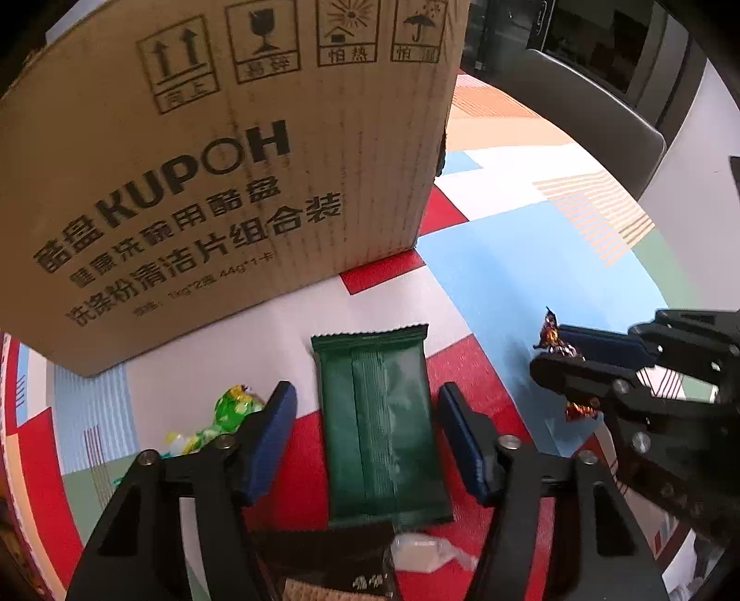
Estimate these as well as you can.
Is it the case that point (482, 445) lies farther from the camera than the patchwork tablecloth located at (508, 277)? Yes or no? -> no
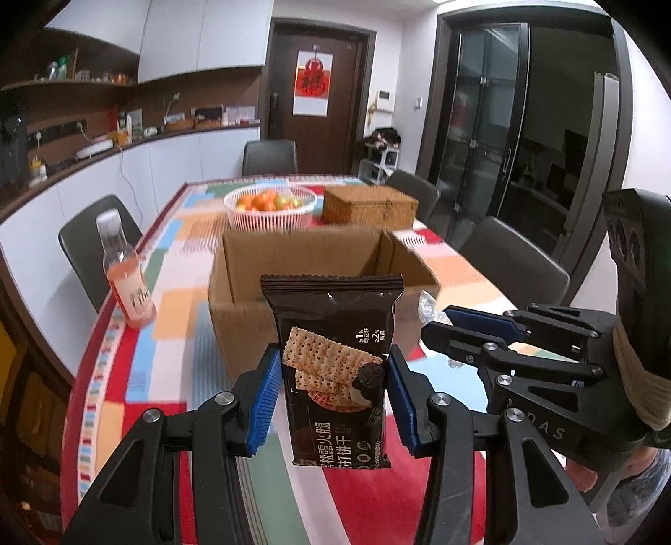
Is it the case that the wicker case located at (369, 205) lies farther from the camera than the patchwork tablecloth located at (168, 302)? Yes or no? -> yes
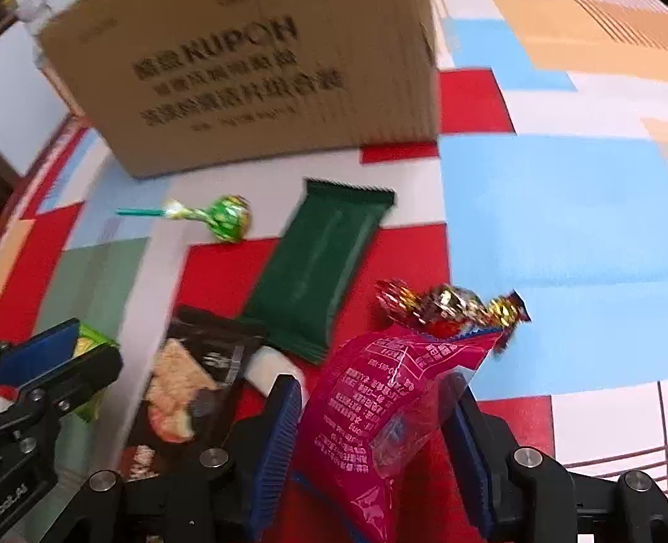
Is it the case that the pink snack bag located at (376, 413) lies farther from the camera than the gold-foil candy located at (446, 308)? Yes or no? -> no
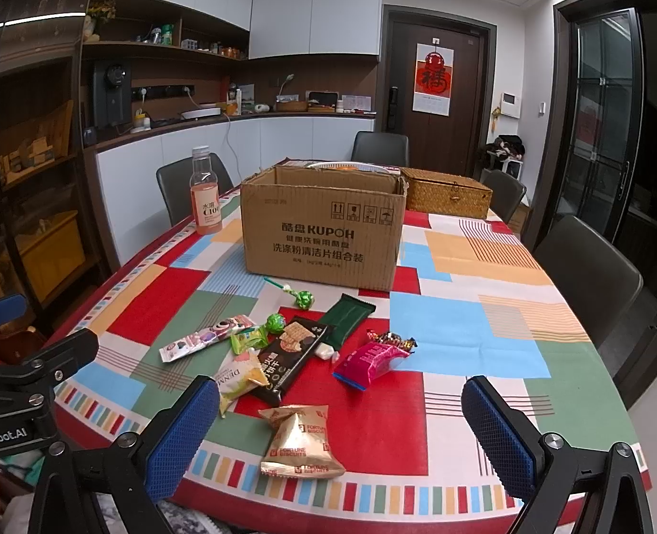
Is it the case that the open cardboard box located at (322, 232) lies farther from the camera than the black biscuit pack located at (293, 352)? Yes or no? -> yes
